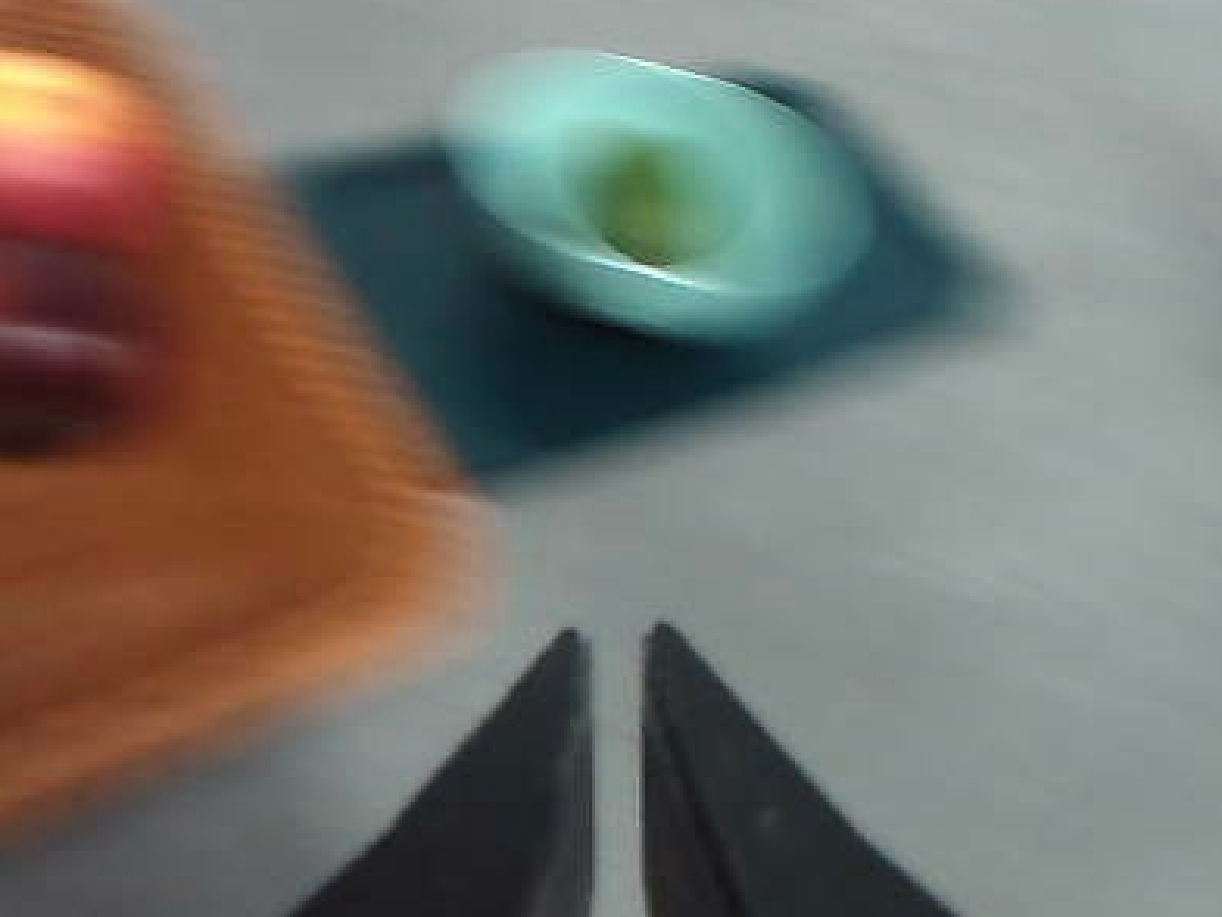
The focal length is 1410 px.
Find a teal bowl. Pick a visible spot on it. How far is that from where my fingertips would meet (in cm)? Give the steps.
Where the fingertips would meet: pixel (630, 669), depth ~ 12.3 cm
Teal bowl: pixel (759, 188), depth ~ 54.5 cm
Forward = object depth - fingertip depth = 54.5 - 12.3 = 42.2 cm
Right of the fingertips ~ 5.3 cm
Down from the fingertips ~ -8.4 cm
Straight-line distance = sqrt(forward**2 + right**2 + down**2) = sqrt(42.2**2 + 5.3**2 + (-8.4)**2) = 43.4 cm
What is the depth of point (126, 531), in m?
0.432
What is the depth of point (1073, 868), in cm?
41.3
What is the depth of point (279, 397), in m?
0.432
